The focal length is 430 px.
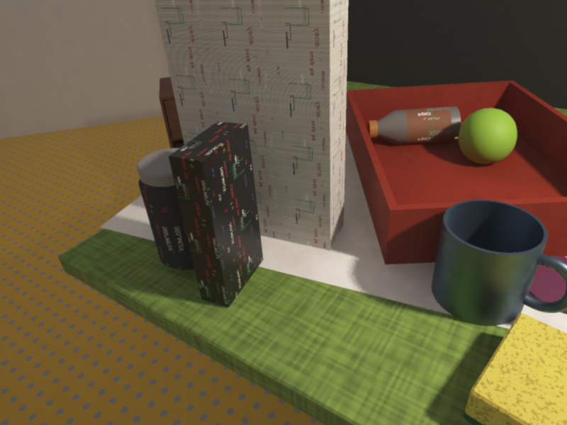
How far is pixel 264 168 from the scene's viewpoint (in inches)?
19.28

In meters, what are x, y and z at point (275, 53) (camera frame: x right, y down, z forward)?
(-0.008, -0.153, 0.410)

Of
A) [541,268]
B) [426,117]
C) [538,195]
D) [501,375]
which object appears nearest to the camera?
[501,375]

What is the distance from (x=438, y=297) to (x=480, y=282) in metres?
0.058

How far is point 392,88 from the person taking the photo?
771 millimetres

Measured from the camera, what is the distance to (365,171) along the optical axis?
1.970 ft

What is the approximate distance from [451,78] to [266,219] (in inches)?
24.88

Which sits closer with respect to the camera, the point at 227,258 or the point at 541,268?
the point at 227,258

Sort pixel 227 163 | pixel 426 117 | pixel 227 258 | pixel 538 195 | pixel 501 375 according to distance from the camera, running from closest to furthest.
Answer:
pixel 501 375, pixel 227 163, pixel 227 258, pixel 538 195, pixel 426 117

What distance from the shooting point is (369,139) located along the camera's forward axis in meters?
0.596

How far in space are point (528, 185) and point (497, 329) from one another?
29.0 cm

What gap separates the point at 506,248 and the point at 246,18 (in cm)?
34.7

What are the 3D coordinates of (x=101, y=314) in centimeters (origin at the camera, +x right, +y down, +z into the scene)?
(-71.0, 40.0, 166.6)

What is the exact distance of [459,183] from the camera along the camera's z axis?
0.623 m

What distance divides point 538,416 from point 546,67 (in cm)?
75.0

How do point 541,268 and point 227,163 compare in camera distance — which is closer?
point 227,163

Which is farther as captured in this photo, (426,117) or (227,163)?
(426,117)

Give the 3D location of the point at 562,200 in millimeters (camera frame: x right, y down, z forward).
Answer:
(290, -12, 443)

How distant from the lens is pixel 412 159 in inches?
27.27

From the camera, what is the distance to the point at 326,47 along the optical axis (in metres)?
0.387

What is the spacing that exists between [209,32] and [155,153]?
0.141 m

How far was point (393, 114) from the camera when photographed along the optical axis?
71.4 centimetres

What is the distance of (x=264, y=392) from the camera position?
4.402 ft
